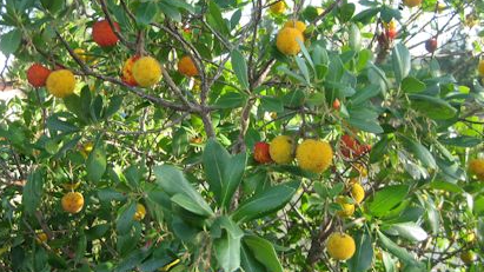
Input: How much distance separates the camera from the yellow fruit at (315, 156)? Reply in plain English.
Output: The camera sees the yellow fruit at (315, 156) at a depth of 58.2 centimetres.
Input: What depth does the camera see the green leaf at (223, 171) at? Reply in plain English.
Output: From the viewpoint of this photo, the green leaf at (223, 171) is 55.2 centimetres away.
Input: I'd like the distance from the camera to the surface at (144, 17). Reply in plain English.
Output: From the viewpoint of this photo, the surface at (144, 17) is 61.6 centimetres away.
Input: So how far away from us is the surface at (312, 161) in this picture? Reply in plain English.
Output: The surface at (312, 161) has a depth from the camera of 58.3 centimetres.
Input: How much distance lies between the yellow fruit at (315, 156) and the green leaf at (223, 171), point to point? Reply in plain English.
Output: Measured in 3D, the distance from the yellow fruit at (315, 156) to the green leaf at (223, 171) is 6.9 centimetres.
